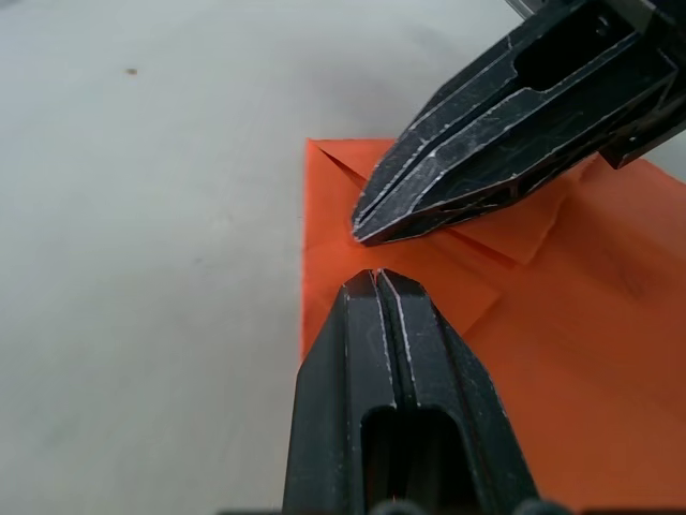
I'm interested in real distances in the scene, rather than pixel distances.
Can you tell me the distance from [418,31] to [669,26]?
128 millimetres

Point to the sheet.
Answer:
(580,364)

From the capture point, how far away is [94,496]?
8.4 cm

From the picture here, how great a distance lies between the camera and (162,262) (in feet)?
0.37

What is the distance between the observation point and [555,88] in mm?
89

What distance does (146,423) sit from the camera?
0.301 ft

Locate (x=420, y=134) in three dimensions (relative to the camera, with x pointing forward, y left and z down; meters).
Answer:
(0.101, -0.018, -0.029)

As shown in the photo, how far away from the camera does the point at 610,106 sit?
0.09m

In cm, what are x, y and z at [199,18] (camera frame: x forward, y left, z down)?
(18.5, 6.3, -10.4)

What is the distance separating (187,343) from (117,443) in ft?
0.08

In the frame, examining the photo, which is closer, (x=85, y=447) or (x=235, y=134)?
(x=85, y=447)

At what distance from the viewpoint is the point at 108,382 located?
0.314ft

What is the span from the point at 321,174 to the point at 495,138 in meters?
0.06

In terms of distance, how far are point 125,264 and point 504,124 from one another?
0.10 m

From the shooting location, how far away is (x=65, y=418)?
0.299 feet

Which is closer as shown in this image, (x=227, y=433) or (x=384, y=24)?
(x=227, y=433)

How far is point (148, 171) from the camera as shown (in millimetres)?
133

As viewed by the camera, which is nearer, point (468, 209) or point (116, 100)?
point (468, 209)
